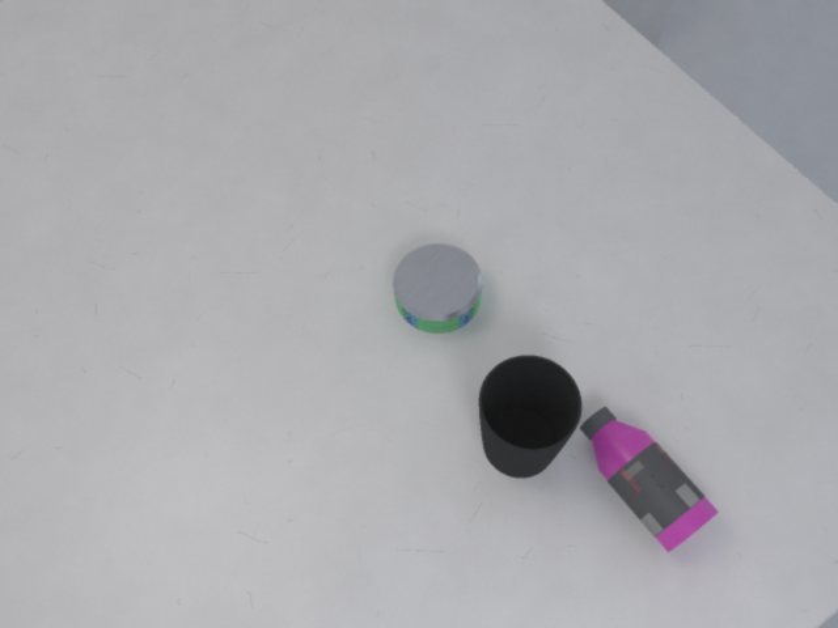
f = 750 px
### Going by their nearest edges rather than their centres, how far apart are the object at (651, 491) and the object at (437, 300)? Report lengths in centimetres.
14.7 cm

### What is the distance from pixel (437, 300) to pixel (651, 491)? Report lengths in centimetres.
24.9 cm

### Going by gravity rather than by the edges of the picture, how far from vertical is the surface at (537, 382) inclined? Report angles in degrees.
4 deg

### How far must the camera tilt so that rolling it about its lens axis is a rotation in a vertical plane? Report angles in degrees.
63 deg

